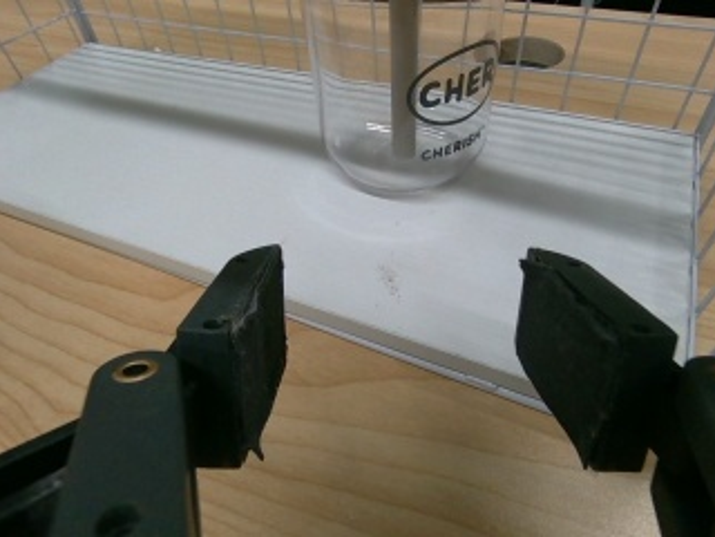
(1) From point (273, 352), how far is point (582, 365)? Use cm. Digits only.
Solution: 5.4
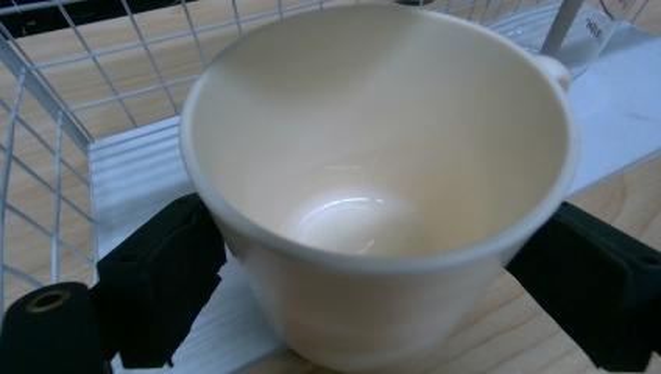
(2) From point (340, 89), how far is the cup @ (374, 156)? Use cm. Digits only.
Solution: 3.6
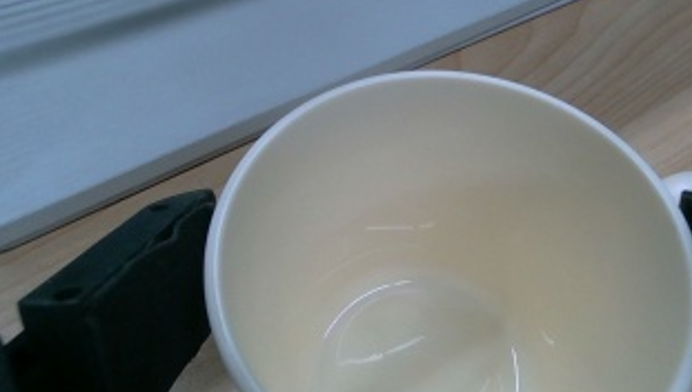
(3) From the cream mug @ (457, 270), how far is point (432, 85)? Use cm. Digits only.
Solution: 5.5
